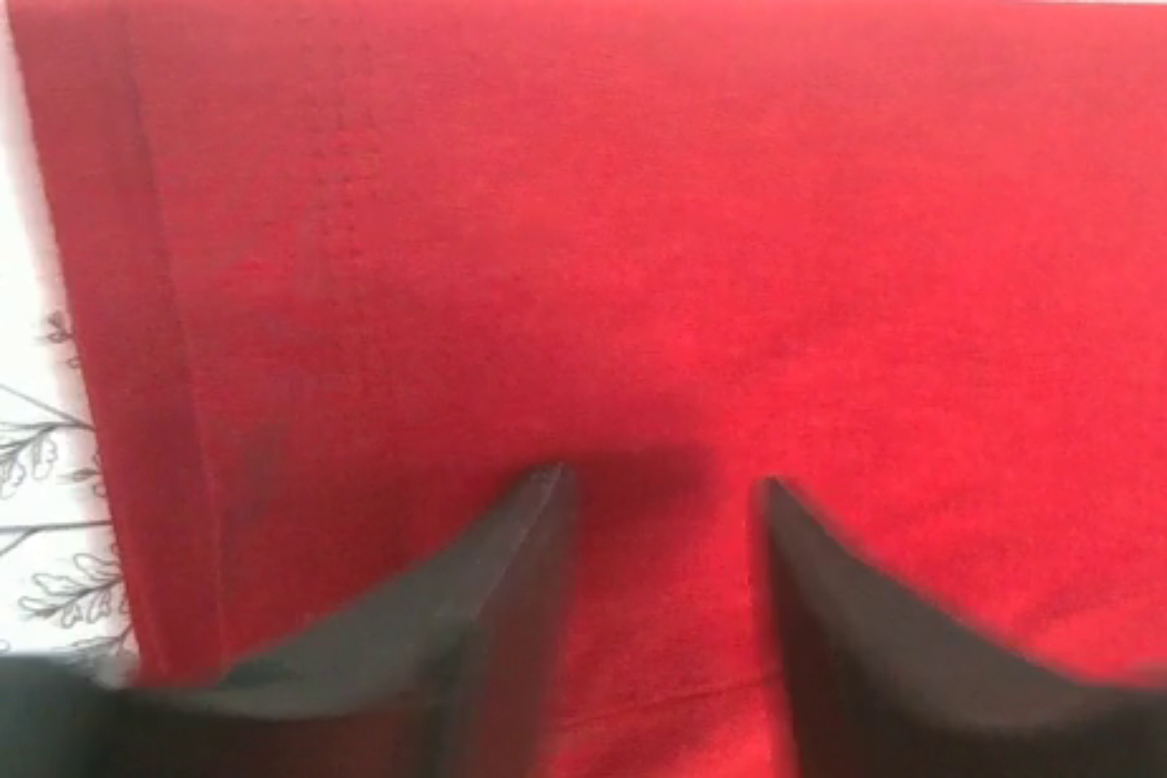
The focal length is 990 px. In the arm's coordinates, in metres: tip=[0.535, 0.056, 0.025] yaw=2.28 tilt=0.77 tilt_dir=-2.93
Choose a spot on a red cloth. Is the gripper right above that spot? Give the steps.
Red cloth: pixel (1100, 299)
Going straight down, the gripper lands at: (633, 477)
Error right in the picture: about 0.093 m
Error up in the picture: about 0.023 m
Picture right, in the arm's axes = (cos(yaw), sin(yaw)) = (cos(2.28), sin(2.28)) = (-0.651, 0.759)
Picture up, in the arm's axes = (-sin(yaw), cos(yaw)) = (-0.759, -0.651)
Move = error right * picture right + error up * picture up = 0.093 * (-0.651, 0.759) + 0.023 * (-0.759, -0.651) = (-0.078, 0.056) m
Target = tip + move = (0.535, 0.056) + (-0.078, 0.056) = (0.457, 0.112) m
Distance to move = sqrt((-0.078)^2 + 0.056^2) = 0.096 m
Lined up (within 0.02 m)? 0.096 >= 0.02, so no
